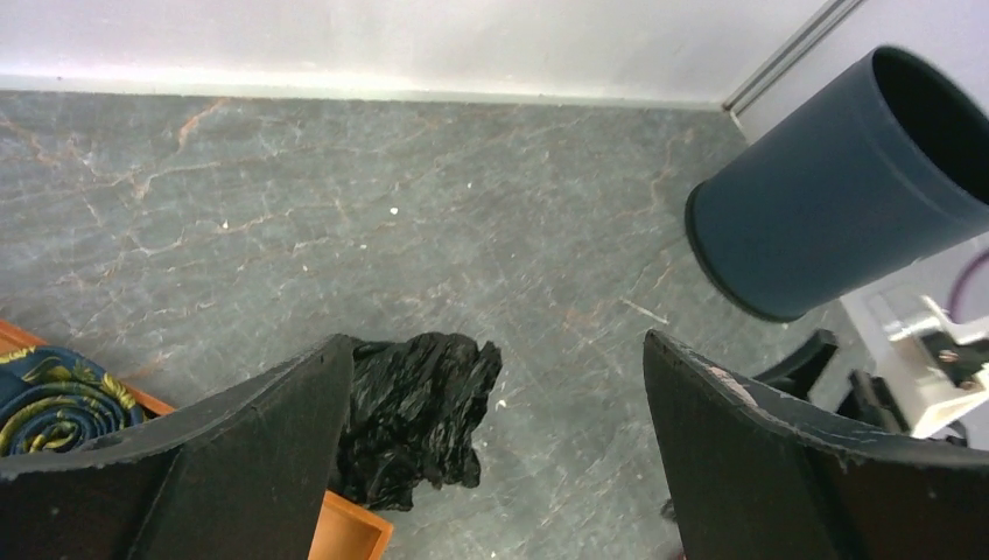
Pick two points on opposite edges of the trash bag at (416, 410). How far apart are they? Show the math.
Physical span ≈ 13.7 cm
Endpoints: (400, 510), (430, 334)
Span in the image = √((430 − 400)² + (510 − 334)²) = 179 px
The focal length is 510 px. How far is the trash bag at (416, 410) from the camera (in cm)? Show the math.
Depth = focal length × physical span / span in the image = 510 × 13.7 / 179 = 39.0 cm
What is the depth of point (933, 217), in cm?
47.4
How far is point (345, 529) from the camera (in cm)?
38.0
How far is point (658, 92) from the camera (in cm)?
78.5
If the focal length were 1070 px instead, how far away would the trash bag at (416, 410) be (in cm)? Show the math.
Depth = focal length × physical span / span in the image = 1070 × 13.7 / 179 = 81.9 cm
